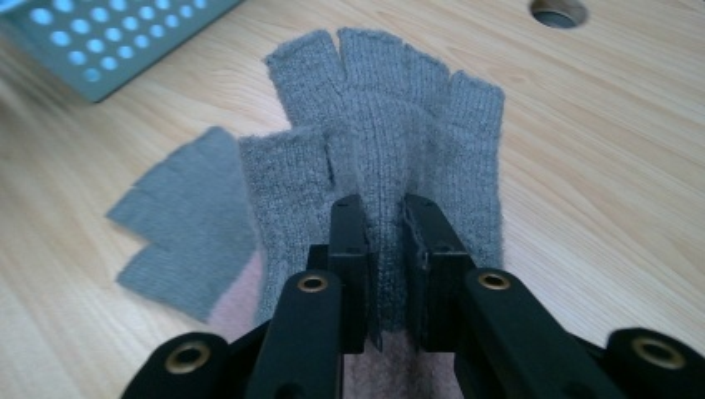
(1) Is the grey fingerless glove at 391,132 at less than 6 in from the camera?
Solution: Yes.
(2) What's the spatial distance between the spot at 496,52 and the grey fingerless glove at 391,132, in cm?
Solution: 22.9 cm.
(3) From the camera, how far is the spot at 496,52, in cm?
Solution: 29.3 cm.
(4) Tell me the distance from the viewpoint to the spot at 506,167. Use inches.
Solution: 9.5 in.
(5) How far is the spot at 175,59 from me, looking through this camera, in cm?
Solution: 30.0 cm.
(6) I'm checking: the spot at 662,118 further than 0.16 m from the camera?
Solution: Yes.
